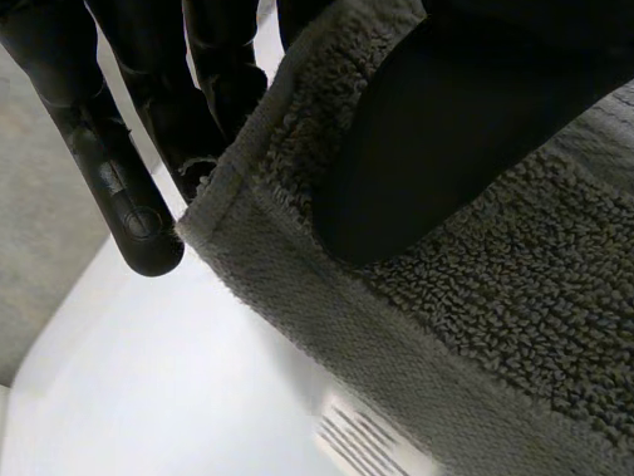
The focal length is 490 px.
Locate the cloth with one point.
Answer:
(541, 266)

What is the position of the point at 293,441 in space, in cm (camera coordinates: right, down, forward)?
(-0.9, 7.3, 17.4)

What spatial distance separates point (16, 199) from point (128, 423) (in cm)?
34.3

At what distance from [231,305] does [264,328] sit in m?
0.040

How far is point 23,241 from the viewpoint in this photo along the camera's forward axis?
519 millimetres

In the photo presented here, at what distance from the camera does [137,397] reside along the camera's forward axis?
28.7 centimetres

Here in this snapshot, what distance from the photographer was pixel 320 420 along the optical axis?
17.0cm

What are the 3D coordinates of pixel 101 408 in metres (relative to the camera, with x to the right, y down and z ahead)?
(-0.145, 0.115, 0.319)

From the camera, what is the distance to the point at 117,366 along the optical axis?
336mm

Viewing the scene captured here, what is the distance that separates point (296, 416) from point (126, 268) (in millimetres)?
310

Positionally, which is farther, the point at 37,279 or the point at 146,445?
the point at 37,279

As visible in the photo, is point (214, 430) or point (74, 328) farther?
point (74, 328)

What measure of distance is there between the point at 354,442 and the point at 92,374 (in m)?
0.280

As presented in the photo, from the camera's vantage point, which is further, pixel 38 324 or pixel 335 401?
pixel 38 324

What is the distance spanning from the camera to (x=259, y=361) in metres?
0.215

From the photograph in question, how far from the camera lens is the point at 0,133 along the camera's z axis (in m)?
0.483

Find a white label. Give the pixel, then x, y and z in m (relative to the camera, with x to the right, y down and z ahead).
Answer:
[377, 461], at (0.018, 0.067, 0.145)

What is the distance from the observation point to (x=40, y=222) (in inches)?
20.55

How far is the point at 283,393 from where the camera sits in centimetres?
19.3
